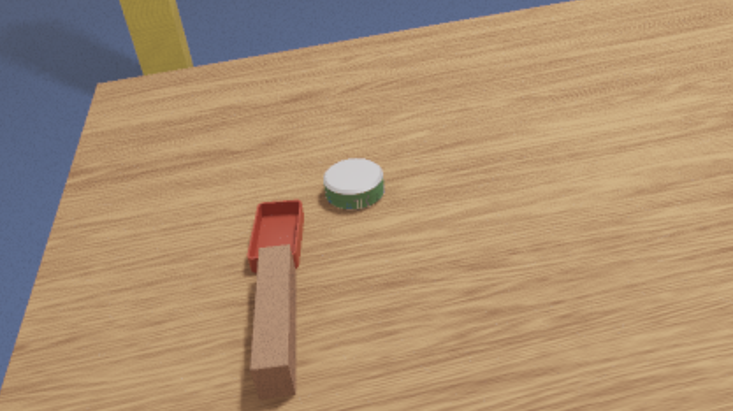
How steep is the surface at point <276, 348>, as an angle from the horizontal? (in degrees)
0
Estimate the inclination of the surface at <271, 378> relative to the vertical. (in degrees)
0
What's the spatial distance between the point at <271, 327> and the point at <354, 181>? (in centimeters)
28.2
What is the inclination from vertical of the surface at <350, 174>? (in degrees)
90
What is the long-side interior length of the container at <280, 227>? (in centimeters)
11.0
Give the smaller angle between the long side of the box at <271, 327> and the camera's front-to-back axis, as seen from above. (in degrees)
1
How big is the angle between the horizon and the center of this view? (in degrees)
37
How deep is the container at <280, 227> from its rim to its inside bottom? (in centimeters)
2.2
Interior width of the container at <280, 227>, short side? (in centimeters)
5.7
